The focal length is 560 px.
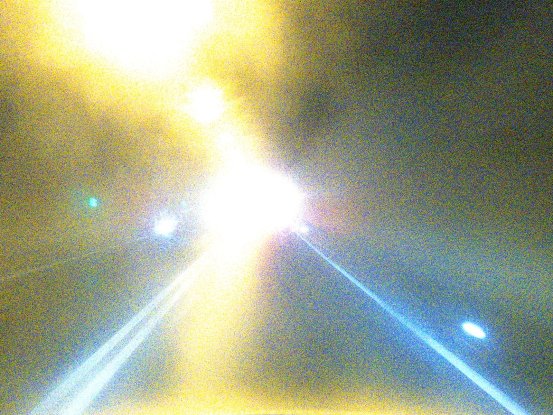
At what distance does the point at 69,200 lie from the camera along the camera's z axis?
774 inches

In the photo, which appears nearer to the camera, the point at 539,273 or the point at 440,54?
the point at 539,273

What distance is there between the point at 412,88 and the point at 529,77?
5223 millimetres

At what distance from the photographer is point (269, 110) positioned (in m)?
22.7

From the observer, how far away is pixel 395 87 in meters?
13.6

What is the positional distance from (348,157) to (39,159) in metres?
12.1

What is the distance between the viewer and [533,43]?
7358mm

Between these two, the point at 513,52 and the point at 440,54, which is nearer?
the point at 513,52

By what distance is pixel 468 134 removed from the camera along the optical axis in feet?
32.8

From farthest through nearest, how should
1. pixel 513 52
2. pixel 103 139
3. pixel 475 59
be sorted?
pixel 103 139
pixel 475 59
pixel 513 52

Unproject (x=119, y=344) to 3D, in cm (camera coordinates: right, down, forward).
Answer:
(-172, 143, 612)

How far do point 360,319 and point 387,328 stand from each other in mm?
575

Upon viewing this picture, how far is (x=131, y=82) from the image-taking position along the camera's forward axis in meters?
17.1

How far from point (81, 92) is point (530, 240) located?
13929mm

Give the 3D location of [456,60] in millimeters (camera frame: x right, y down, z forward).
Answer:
(3187, -2496, 9930)

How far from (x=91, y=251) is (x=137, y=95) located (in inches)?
211

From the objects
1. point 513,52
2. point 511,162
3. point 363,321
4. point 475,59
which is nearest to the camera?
point 363,321

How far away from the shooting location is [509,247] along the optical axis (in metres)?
8.34

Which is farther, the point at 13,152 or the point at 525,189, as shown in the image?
the point at 13,152

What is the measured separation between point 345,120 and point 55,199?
10.7m

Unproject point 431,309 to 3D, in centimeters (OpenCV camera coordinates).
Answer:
(208, 130, 750)

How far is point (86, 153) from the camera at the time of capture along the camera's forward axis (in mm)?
21296

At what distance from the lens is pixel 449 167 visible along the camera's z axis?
11213 millimetres
